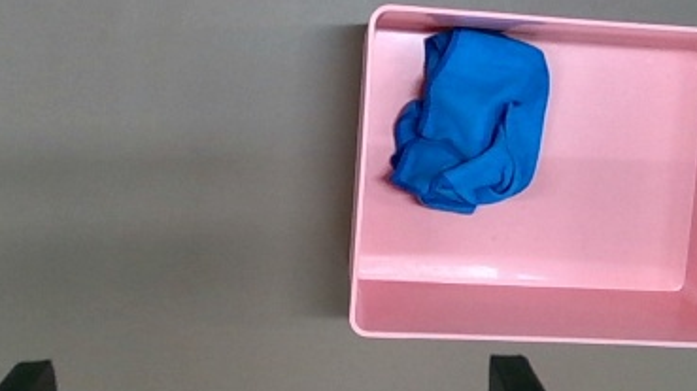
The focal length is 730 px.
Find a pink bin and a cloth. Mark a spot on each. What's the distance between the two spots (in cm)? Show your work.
Pink bin: pixel (639, 238), depth ≈ 64.8 cm
Cloth: pixel (465, 138), depth ≈ 58.5 cm
Offset in the image plane ≈ 19.1 cm
Depth offset = 64.8 - 58.5 = 6.3 cm
Distance = √(offset in the image plane² + depth offset²) = √(19.1² + 6.3²) = 20.1 cm
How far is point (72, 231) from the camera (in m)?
0.619
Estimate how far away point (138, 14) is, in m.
0.606
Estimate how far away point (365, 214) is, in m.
0.633
